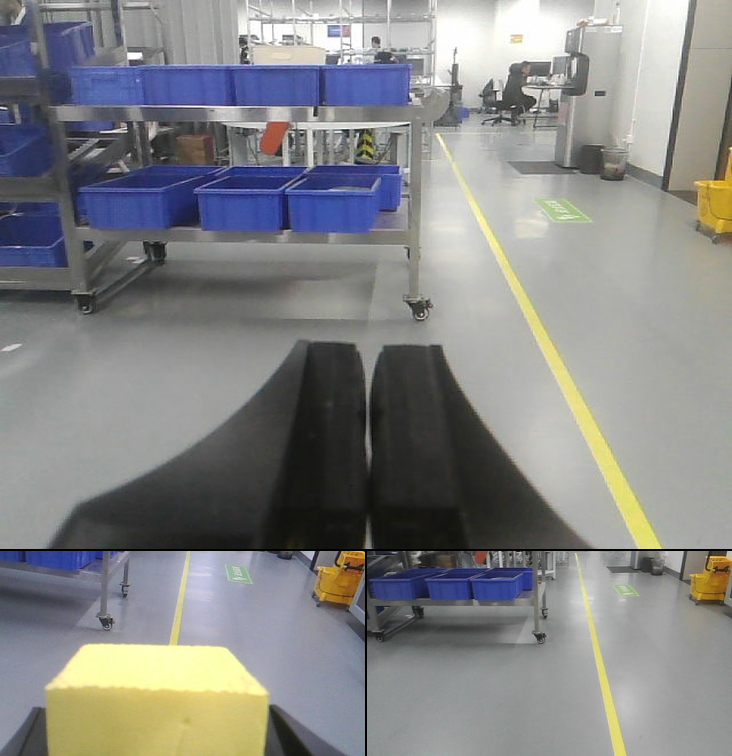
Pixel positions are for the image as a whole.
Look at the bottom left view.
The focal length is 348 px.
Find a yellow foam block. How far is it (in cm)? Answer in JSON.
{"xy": [155, 731], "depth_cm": 7.7}
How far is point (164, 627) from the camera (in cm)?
246.9
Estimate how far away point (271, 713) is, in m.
0.103
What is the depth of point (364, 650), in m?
2.485
